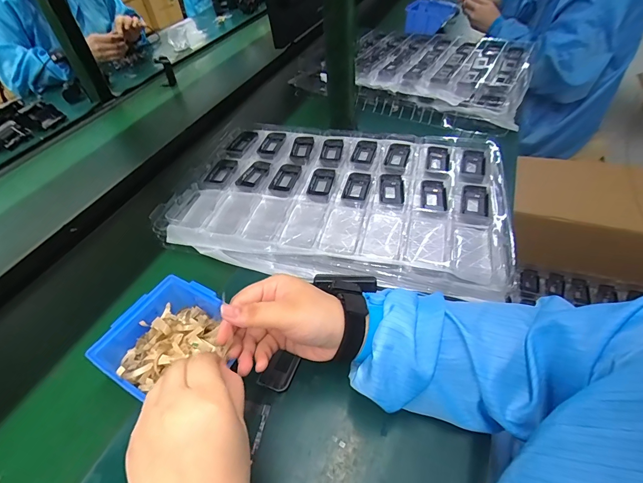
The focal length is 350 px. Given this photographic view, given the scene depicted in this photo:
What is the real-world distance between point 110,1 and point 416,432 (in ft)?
5.07

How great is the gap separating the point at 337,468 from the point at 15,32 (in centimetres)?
136.1

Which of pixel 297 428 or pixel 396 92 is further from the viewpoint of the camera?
pixel 396 92

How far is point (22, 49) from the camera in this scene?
983 mm

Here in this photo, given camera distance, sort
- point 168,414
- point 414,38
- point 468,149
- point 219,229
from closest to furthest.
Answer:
point 168,414 → point 219,229 → point 468,149 → point 414,38

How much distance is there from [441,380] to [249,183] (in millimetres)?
409

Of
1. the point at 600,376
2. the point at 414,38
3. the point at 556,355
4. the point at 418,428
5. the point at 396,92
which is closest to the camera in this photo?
the point at 600,376

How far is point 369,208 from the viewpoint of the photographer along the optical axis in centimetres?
51.7

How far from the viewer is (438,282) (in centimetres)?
43.9

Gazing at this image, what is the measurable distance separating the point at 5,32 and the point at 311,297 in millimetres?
1264

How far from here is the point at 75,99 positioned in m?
0.94

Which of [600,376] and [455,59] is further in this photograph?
[455,59]

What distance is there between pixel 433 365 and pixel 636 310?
0.537 feet

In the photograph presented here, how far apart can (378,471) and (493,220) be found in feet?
1.11

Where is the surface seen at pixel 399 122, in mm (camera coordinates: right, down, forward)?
(171, -262, 756)

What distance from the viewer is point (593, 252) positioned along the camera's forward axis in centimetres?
79.4

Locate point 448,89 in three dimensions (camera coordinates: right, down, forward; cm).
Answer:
(26.3, -31.4, 71.4)

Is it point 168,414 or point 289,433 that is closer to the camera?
point 168,414

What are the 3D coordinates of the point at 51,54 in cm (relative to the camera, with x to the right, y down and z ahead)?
(-81.8, -56.7, 104.4)

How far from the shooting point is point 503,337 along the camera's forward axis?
13.09 inches

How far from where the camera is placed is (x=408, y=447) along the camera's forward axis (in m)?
0.34

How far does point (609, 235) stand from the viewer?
756mm

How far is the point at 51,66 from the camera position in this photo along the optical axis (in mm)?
1014
